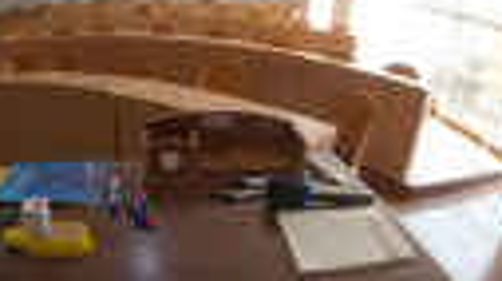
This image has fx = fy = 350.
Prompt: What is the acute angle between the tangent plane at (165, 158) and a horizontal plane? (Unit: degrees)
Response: 85

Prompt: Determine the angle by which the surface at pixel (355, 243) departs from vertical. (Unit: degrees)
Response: 89

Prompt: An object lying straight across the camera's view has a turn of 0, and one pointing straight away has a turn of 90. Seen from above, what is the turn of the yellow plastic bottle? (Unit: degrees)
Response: 15

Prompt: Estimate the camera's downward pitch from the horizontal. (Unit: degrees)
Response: 24

